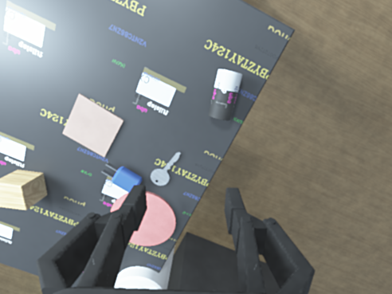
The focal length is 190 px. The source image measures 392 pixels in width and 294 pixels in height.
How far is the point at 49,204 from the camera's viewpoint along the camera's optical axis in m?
0.292

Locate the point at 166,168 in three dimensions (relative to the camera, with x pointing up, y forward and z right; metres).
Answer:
(-0.028, 0.259, -0.040)

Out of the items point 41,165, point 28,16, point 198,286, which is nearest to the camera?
point 28,16

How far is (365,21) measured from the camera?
88.5 centimetres

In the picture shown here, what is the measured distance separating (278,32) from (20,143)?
345 millimetres

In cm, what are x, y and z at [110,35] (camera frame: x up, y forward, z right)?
(12.1, 21.2, -9.3)

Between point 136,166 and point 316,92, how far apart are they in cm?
106.2

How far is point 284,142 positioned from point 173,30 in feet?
3.403

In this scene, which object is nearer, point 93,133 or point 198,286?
point 93,133

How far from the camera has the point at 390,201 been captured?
3.900ft

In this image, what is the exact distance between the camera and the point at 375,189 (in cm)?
116.8

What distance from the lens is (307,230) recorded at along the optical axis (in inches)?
50.89

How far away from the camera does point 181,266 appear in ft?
3.649

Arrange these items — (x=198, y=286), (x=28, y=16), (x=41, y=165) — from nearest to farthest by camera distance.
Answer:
(x=28, y=16) < (x=41, y=165) < (x=198, y=286)

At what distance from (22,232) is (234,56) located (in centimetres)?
40.9

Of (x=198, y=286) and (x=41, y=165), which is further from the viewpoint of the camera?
(x=198, y=286)

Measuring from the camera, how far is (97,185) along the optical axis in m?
0.277

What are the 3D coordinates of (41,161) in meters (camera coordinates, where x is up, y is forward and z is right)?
(-0.021, 0.269, -0.212)

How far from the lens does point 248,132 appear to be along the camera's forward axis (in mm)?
1087

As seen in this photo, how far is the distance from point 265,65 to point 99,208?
295 millimetres

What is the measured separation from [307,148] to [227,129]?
104.6 centimetres

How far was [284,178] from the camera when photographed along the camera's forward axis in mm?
1172
